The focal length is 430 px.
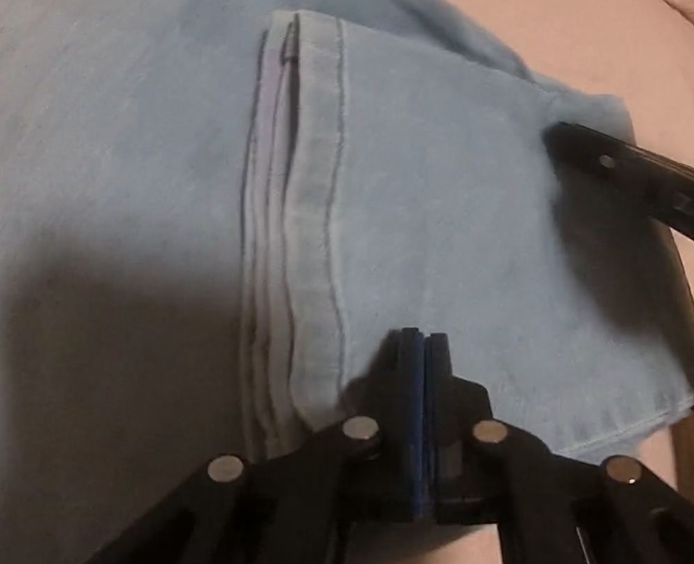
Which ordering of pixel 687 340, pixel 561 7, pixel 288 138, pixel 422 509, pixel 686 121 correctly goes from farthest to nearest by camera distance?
pixel 686 121, pixel 561 7, pixel 687 340, pixel 288 138, pixel 422 509

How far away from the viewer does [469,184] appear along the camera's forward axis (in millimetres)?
131

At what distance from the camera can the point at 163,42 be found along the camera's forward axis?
0.10m

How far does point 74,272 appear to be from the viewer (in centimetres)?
8.8

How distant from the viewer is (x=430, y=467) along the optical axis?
7.1 cm

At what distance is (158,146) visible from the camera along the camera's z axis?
102 millimetres

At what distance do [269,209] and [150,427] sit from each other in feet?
0.20

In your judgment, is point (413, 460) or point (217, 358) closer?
point (413, 460)

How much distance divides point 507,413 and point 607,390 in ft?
0.15

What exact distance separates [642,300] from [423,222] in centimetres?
10.5

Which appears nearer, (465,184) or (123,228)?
(123,228)

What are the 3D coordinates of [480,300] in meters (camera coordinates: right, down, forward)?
(0.040, 0.006, 0.124)

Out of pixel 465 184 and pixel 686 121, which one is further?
pixel 686 121

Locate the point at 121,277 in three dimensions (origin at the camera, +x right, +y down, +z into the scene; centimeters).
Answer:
(-5.4, 0.0, 9.2)

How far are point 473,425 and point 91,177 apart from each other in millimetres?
106

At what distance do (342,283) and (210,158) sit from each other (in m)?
0.05

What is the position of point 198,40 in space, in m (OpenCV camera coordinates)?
(-0.048, -0.071, 0.110)

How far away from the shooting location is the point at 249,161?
110 mm

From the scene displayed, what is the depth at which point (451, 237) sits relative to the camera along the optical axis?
12.4 centimetres

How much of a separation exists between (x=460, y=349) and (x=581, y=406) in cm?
5.2

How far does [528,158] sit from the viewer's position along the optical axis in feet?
0.47

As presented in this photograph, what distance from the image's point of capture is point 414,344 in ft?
0.34

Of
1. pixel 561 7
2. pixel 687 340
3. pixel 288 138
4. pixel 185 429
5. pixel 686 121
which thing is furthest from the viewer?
pixel 686 121
